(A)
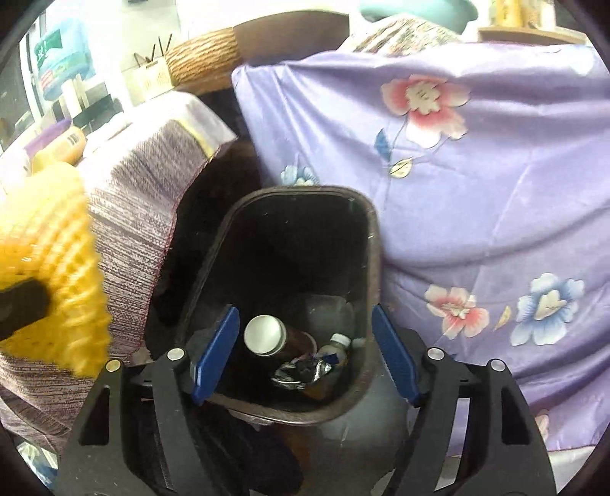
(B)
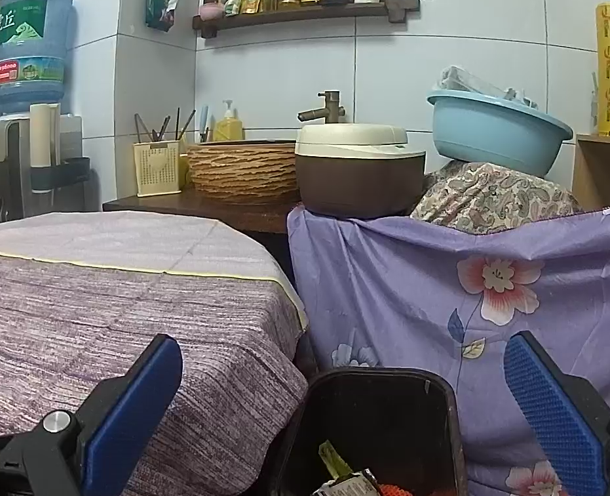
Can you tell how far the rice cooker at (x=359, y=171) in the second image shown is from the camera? About 749 millimetres from the camera.
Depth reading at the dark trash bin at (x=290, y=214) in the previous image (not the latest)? Looks like 376 millimetres.
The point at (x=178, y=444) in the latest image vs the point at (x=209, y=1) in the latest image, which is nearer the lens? That would be the point at (x=178, y=444) in the latest image.
